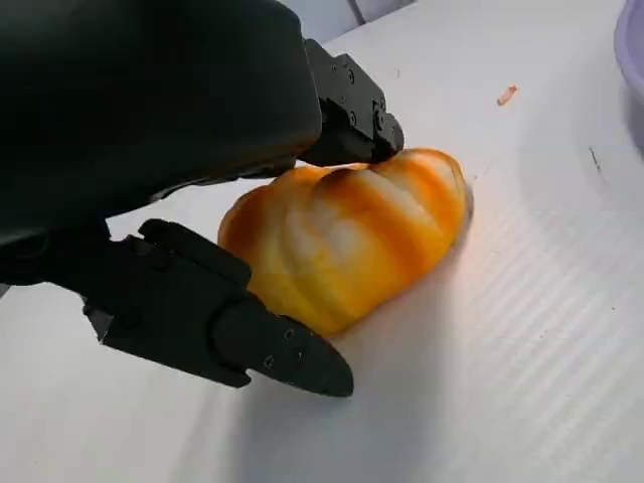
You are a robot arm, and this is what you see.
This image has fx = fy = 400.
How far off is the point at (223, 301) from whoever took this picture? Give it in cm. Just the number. 9.0
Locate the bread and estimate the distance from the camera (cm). (347, 237), 12.9 cm
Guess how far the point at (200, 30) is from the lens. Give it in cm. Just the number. 6.2
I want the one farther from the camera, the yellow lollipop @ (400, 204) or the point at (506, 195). No yellow lollipop in this image.
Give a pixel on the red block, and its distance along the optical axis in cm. No red block in this image.
